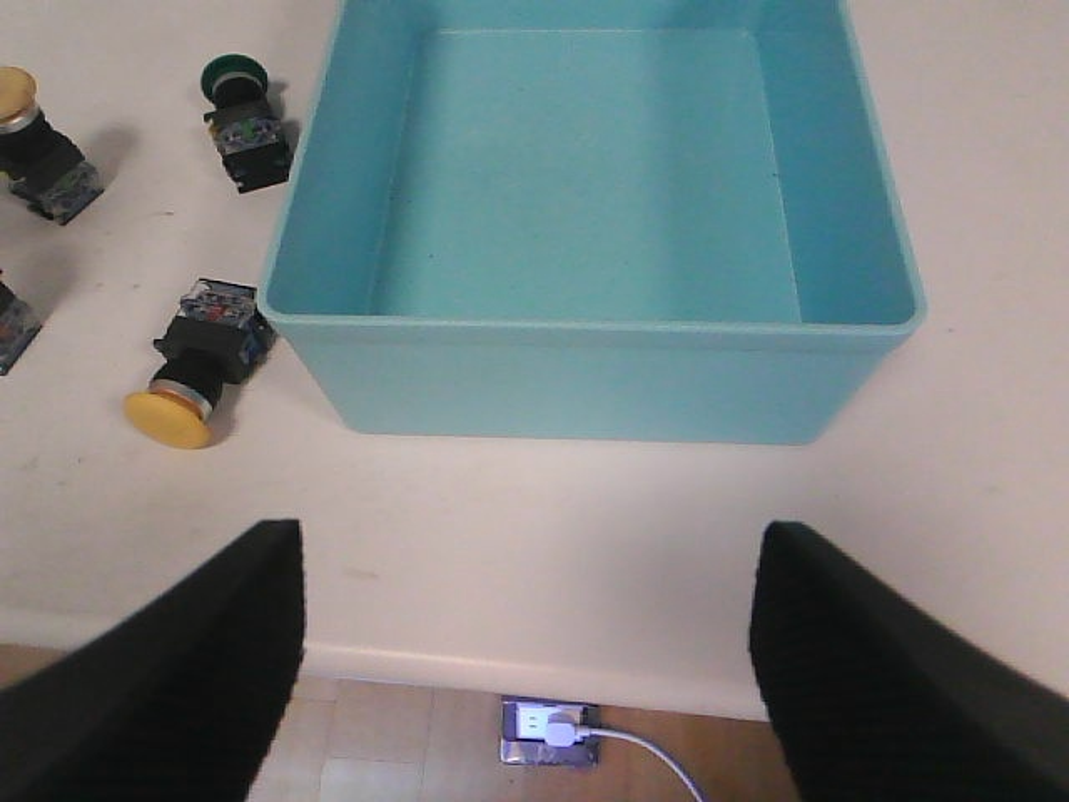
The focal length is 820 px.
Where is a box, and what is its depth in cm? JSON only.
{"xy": [583, 378], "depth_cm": 32.4}
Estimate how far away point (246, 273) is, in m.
0.44
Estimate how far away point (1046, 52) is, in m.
0.52
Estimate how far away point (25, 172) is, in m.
0.43
